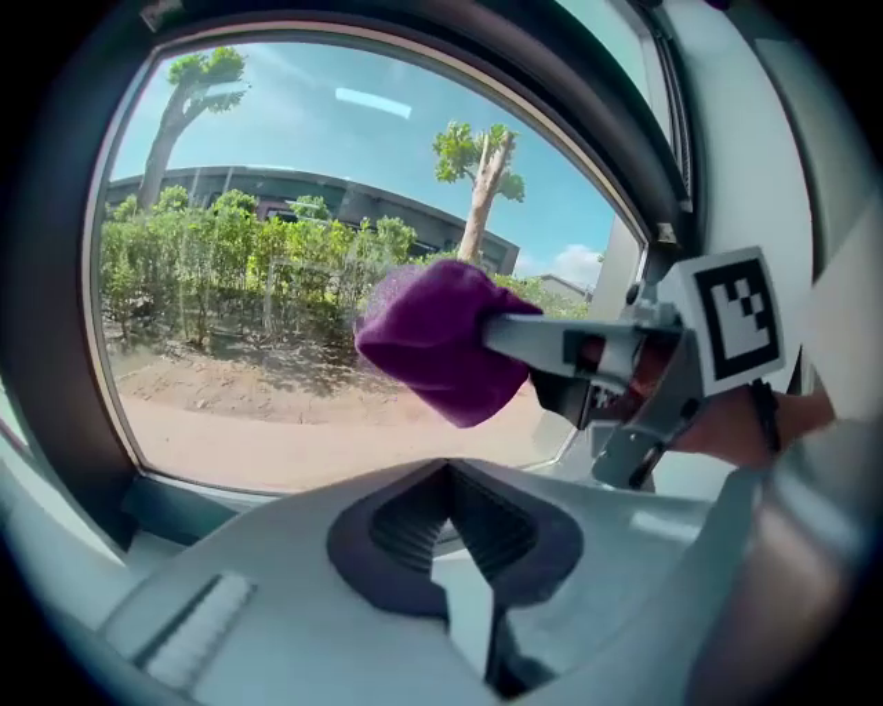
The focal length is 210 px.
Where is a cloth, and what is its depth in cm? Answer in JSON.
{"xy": [435, 339], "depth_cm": 12.9}
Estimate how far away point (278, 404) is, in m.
0.633
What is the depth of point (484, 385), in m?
0.147
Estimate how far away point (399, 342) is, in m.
0.125
